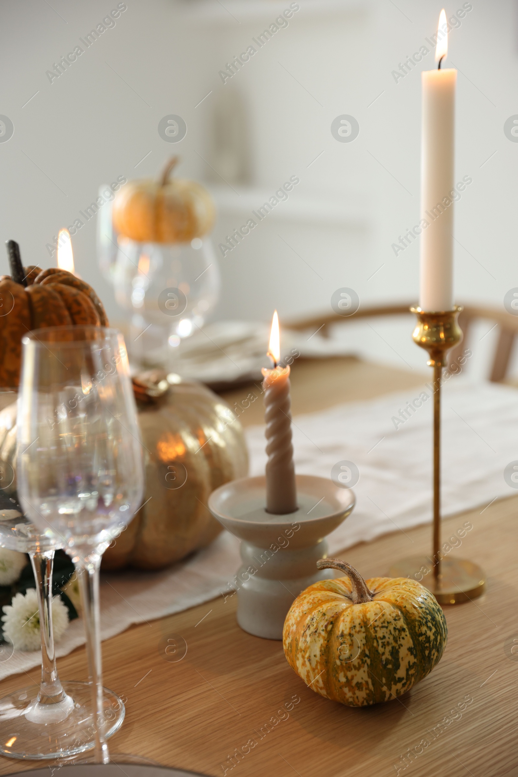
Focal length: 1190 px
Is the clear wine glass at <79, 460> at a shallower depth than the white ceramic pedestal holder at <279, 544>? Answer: yep
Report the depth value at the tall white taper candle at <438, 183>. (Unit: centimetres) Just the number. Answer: 77.5
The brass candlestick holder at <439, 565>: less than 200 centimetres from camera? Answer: yep
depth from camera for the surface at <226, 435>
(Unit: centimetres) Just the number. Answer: 89.3
